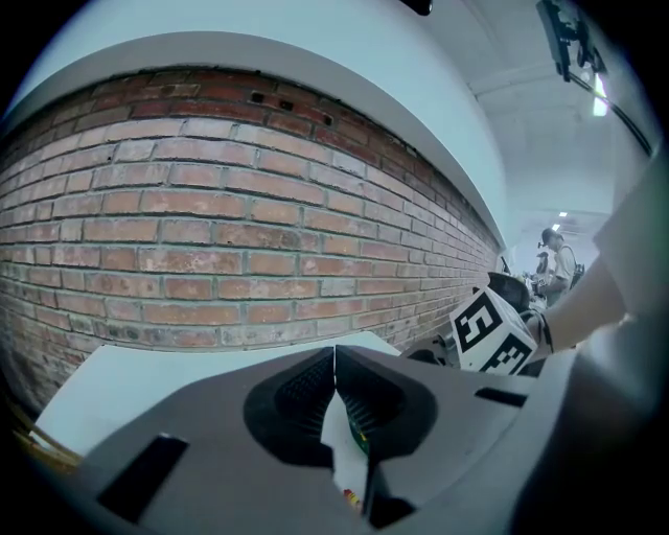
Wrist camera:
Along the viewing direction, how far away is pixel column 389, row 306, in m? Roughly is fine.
0.57 m.
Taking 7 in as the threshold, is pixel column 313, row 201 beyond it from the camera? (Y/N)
Y.
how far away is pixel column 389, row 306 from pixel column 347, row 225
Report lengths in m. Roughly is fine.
0.35 m.
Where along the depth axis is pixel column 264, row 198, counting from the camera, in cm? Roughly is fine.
32 cm.
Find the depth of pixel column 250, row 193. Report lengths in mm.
300 mm.
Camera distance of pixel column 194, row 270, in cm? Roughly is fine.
27 cm.
